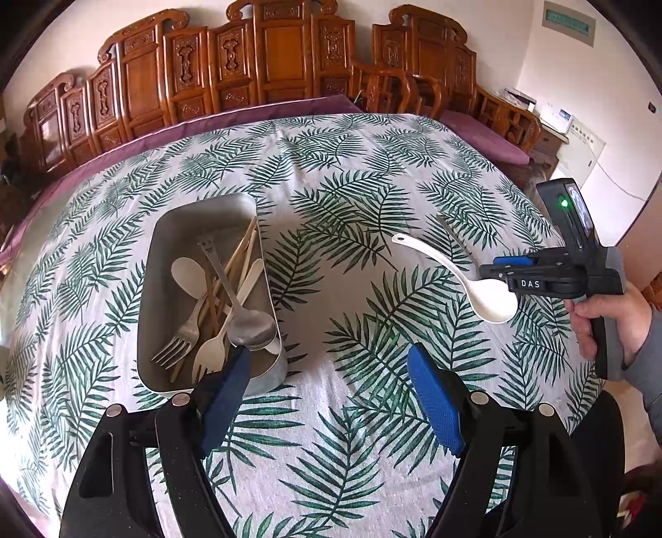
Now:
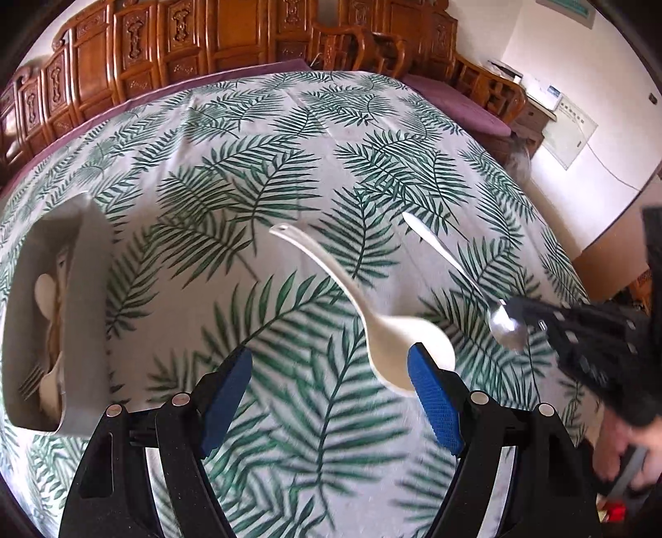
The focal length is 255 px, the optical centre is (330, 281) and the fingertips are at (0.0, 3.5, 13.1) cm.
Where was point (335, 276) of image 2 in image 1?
[443, 266]
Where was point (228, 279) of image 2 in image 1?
[377, 269]
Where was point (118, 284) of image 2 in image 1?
[279, 270]
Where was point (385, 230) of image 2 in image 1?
[461, 242]
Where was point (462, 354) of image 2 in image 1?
[515, 316]
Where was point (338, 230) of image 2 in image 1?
[435, 242]
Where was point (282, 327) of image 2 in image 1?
[418, 297]
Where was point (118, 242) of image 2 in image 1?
[265, 239]
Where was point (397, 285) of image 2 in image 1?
[475, 274]
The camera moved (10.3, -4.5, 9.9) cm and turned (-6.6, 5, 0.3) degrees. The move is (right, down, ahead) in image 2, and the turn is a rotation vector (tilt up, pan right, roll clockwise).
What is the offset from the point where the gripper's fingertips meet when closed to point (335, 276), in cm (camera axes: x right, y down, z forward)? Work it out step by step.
Match in image 1: (443, 266)
Lens distortion: too large to triangulate
Depth by eye ≈ 18.8 cm
Right of the camera = (x - centre x) × depth / focal length = (335 - 330) × 18.8 / 255 = 0.4 cm
Down from the camera = (y - centre y) × depth / focal length = (276 - 281) × 18.8 / 255 = -0.4 cm
Offset = (right, down, depth) - fingertips = (0.4, -0.4, 18.8) - (0.0, 3.5, 13.1) = (0.4, -3.9, 5.7) cm
Would the fingertips close on that exact spot? no
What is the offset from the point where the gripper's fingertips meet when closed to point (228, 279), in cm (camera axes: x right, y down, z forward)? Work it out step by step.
Match in image 1: (377, 269)
Lens distortion: small
Without the rotation = (377, 269) rotated by (6.6, -5, -0.3) degrees = (355, 239)
Parallax in x = 355 - 228 = 127 px
Pixels from centre = 355 - 330 = 25 px
Depth = (focal length × move right - pixels from centre × move ahead) / parallax = (255 × 10.3 - 25 × 9.9) / 127 = (2626.5 - 247.5) / 127 = 2379 / 127 = 18.7 cm
Right of the camera ≈ -7.9 cm
Down from the camera ≈ -0.1 cm
Offset = (right, down, depth) - fingertips = (-7.9, -0.1, 18.7) - (0.0, 3.5, 13.1) = (-7.9, -3.6, 5.6) cm
Would the fingertips close on that exact spot? no
